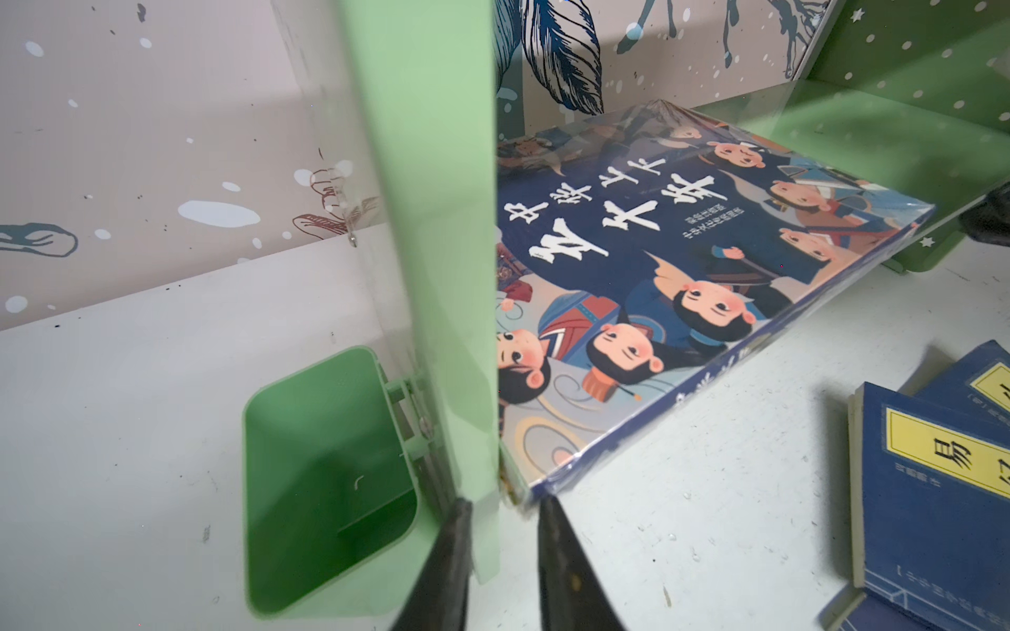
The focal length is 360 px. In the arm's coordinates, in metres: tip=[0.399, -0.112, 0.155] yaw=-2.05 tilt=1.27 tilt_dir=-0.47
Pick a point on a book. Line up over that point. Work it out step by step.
Book: pixel (917, 548)
Where the gripper would land: (505, 609)
Offset right in the image ~ 0.226 m
Offset up in the image ~ 0.019 m
Image right, in the arm's axes = (cos(yaw), sin(yaw)) = (cos(-2.05), sin(-2.05)) = (-0.461, -0.887)
Image up, in the arm's axes = (-sin(yaw), cos(yaw)) = (0.887, -0.461)
Move = offset right * image right + offset up * image up = 0.226 * (-0.461, -0.887) + 0.019 * (0.887, -0.461) = (-0.087, -0.209) m
Target = tip + move = (0.399, -0.112) + (-0.087, -0.209) = (0.312, -0.321) m
Distance to move = sqrt((-0.087)**2 + (-0.209)**2) = 0.226 m
Lined up before moving (within 0.02 m)? 0.226 >= 0.02, so no
